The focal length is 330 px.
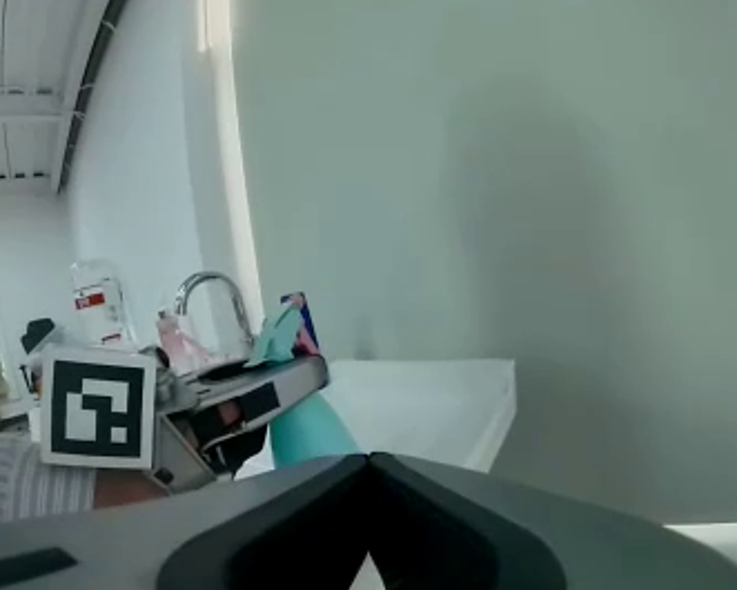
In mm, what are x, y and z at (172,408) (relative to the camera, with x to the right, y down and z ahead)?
(-139, 81, 215)

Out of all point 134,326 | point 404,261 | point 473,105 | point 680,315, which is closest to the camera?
point 680,315

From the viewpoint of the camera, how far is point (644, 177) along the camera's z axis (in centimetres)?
42.1

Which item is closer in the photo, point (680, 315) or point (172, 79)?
point (680, 315)

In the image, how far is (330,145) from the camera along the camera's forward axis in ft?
2.554

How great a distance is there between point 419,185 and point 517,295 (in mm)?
289

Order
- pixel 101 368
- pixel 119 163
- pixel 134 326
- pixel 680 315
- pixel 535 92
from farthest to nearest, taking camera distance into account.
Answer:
1. pixel 134 326
2. pixel 119 163
3. pixel 535 92
4. pixel 680 315
5. pixel 101 368

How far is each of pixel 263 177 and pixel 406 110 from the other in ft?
1.644

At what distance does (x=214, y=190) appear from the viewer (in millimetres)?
984

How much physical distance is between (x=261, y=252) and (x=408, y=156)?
56.8 cm

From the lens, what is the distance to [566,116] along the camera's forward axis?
18.61 inches

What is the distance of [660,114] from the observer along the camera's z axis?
1.264 feet

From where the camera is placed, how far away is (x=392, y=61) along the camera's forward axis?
0.639 meters

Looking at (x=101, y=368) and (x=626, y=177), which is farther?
(x=626, y=177)

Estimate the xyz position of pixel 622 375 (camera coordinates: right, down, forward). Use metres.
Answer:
(0.431, 0.139, 0.486)

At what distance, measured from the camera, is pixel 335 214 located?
80.6 cm

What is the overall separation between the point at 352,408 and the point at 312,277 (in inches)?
17.67

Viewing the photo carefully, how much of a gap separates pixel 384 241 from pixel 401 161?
177 mm

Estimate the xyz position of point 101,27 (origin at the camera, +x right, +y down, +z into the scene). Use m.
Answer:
(-1.674, -1.655, 1.425)

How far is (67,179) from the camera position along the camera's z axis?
3.046 m

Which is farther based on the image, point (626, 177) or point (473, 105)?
point (473, 105)

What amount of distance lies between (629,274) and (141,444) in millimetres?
641

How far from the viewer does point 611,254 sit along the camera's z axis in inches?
18.63
